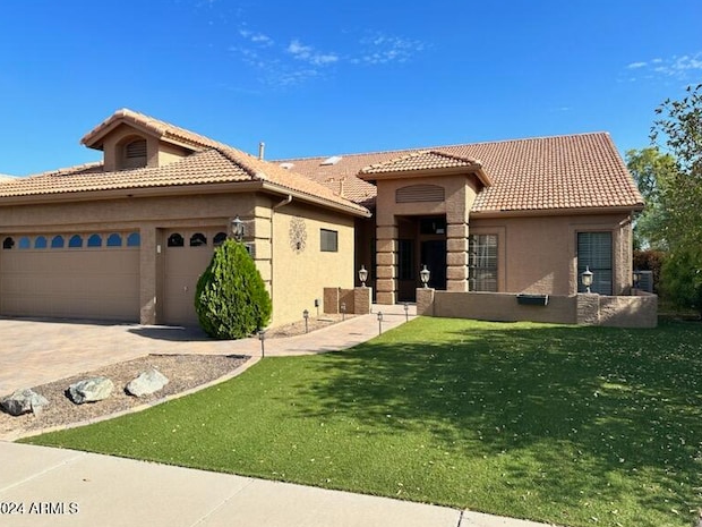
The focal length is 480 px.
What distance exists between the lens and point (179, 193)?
12.6 m

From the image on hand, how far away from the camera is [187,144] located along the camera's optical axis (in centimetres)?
1515

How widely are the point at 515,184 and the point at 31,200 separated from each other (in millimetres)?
16484

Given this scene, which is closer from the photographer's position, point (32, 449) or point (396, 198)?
point (32, 449)

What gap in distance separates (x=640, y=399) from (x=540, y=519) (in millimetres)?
3747

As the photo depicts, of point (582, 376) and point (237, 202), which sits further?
point (237, 202)

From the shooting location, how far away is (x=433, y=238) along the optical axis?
66.0 ft

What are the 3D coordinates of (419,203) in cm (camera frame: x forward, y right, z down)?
(1688, 242, -212)

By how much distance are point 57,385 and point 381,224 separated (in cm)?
1220

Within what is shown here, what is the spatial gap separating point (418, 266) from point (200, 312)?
11.4 metres

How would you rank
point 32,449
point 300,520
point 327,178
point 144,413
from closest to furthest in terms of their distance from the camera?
1. point 300,520
2. point 32,449
3. point 144,413
4. point 327,178

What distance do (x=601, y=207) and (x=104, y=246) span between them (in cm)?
1540

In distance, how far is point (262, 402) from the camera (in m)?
6.16

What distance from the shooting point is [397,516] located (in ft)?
11.3

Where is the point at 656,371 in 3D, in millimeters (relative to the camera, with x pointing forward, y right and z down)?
(7815, 4983, 1755)

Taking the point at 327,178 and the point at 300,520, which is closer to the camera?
the point at 300,520

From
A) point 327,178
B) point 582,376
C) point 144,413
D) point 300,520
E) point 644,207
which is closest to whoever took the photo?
point 300,520

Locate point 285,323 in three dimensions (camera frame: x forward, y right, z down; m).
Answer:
(13.19, -1.79, 1.65)

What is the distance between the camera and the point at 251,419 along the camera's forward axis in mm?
5523

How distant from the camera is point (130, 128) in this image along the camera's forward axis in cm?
1469

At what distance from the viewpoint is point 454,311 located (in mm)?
14399

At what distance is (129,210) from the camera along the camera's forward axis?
13406 millimetres

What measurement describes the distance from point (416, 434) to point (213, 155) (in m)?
11.4
